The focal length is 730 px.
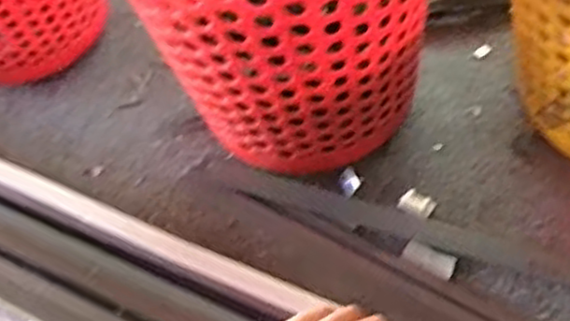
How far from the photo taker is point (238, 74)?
0.478 meters

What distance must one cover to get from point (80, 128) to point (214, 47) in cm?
28.3

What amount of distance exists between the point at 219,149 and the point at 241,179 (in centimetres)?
4.2

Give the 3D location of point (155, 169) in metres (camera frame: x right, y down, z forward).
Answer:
(-0.109, 0.006, 0.654)

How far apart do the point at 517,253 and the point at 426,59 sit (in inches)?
8.18

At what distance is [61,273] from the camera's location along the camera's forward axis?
58.8cm

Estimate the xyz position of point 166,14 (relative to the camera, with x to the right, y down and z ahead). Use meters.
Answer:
(-0.072, -0.091, 0.455)

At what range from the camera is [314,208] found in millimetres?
579

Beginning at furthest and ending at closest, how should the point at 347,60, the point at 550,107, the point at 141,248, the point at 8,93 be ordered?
the point at 8,93
the point at 141,248
the point at 550,107
the point at 347,60

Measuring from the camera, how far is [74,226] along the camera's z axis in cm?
60.3

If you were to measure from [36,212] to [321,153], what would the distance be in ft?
0.747

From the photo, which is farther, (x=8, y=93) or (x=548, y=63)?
(x=8, y=93)

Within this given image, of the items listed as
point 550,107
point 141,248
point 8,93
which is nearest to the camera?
point 550,107

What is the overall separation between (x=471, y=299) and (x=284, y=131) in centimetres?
17.9

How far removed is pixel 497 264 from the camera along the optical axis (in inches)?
20.79

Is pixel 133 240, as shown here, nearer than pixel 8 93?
Yes

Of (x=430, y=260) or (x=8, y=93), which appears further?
(x=8, y=93)

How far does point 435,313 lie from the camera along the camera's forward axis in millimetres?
522

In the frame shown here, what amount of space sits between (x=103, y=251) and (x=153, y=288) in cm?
5.0

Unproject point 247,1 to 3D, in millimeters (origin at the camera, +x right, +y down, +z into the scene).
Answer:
(-21, -89, 406)

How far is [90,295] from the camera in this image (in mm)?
581

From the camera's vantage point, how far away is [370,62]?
485 millimetres

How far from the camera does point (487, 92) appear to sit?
620 millimetres
